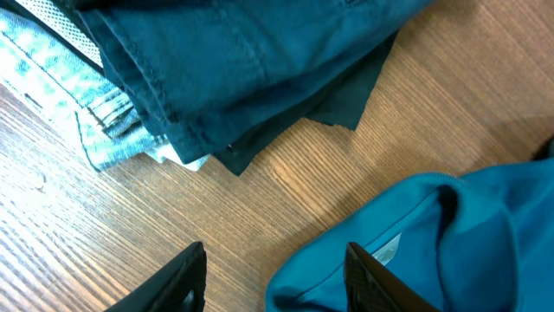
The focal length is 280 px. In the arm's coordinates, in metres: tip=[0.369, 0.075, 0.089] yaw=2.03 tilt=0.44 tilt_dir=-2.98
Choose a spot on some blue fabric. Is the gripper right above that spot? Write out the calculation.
Blue fabric: pixel (472, 220)
Where the gripper would land: (256, 200)
Offset right in the image ≈ 0.146 m
Offset up in the image ≈ -0.011 m
Image right, in the arm's axes = (cos(yaw), sin(yaw)) = (cos(2.03), sin(2.03)) = (-0.443, 0.896)
Image up, in the arm's axes = (-sin(yaw), cos(yaw)) = (-0.896, -0.443)
Move = offset right * image right + offset up * image up = 0.146 * (-0.443, 0.896) + (-0.011) * (-0.896, -0.443) = (-0.055, 0.136) m
Target = tip + move = (0.369, 0.075) + (-0.055, 0.136) = (0.314, 0.211) m
Distance to move = sqrt((-0.055)^2 + 0.136^2) = 0.147 m
Lined up (within 0.02 m)? 0.147 >= 0.02, so no
